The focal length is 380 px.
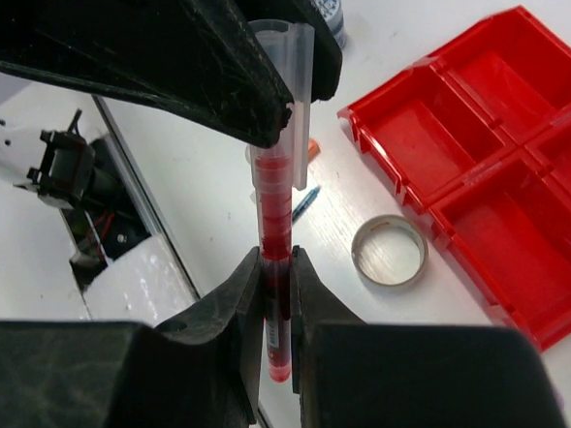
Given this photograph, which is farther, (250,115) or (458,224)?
(458,224)

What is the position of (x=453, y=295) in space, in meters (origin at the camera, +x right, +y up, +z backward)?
(0.195, -0.095, -0.439)

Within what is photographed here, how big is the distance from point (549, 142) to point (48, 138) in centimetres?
56.0

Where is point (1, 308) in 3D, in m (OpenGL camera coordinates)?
(-0.429, -0.143, -0.581)

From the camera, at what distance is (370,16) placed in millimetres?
569

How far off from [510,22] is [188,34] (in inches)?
20.68

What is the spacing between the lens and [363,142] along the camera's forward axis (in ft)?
1.534

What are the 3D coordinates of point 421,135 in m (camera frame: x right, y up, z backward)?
(0.180, 0.105, -0.498)

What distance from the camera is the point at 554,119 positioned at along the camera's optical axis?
0.391m

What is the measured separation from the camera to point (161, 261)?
53.2 centimetres

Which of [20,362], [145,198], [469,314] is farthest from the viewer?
[145,198]

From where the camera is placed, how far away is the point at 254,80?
7.1 centimetres

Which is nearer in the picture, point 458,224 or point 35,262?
point 458,224

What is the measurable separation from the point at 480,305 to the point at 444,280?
0.047 metres

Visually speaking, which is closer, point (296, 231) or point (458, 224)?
point (458, 224)

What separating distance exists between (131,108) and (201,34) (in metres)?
0.625

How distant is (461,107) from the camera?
428 millimetres

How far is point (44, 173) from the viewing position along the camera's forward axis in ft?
1.439

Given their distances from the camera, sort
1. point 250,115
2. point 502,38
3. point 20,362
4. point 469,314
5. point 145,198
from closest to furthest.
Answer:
point 20,362
point 250,115
point 469,314
point 502,38
point 145,198

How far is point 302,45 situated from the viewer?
3.34 inches

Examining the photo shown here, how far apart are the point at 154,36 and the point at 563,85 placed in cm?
51.6

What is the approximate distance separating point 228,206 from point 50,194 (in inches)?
8.53

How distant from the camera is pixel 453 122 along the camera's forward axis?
0.465m
